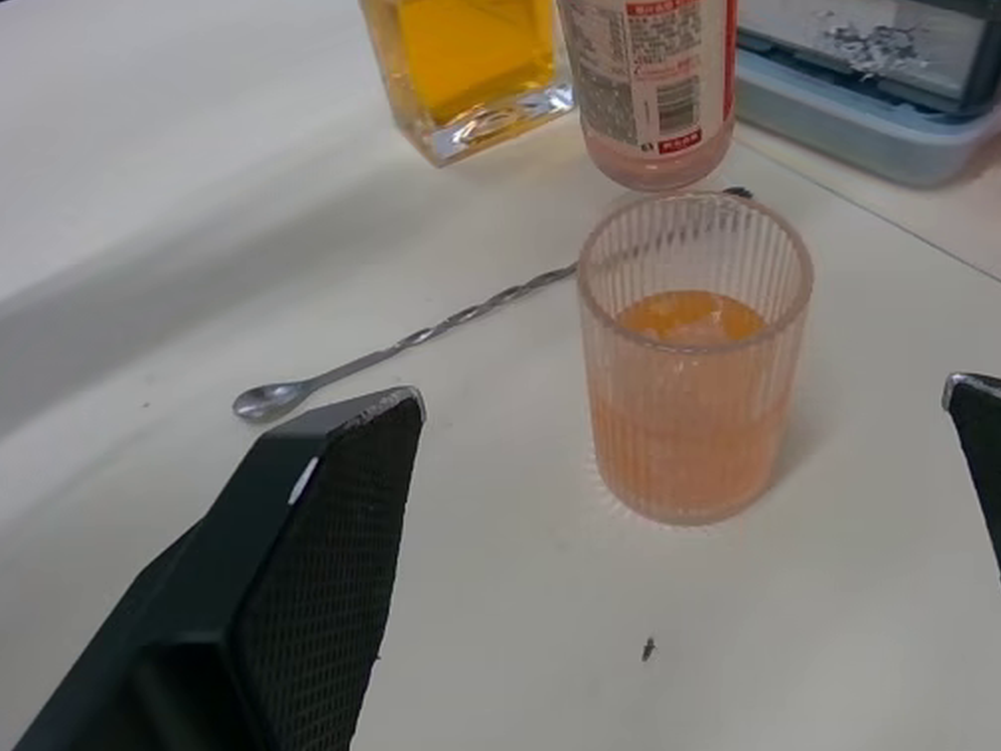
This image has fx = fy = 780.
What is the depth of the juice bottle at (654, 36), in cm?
29.8
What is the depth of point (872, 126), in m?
0.369
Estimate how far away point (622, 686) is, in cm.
23.5
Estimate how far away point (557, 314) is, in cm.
33.6
